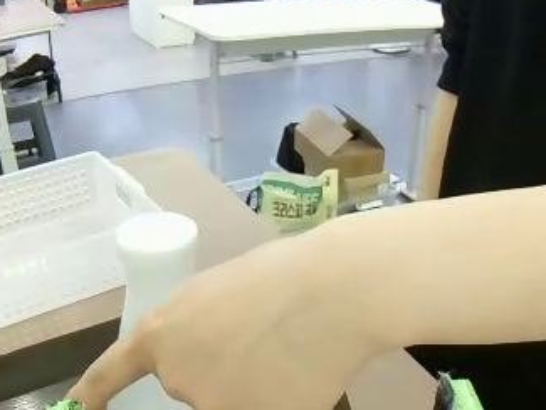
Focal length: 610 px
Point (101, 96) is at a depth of four hundred eighteen centimetres.
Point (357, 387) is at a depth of forty-nine centimetres.
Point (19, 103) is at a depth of two hundred ninety-six centimetres.
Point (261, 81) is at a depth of four hundred thirty-seven centimetres.
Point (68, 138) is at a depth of three hundred forty-eight centimetres.
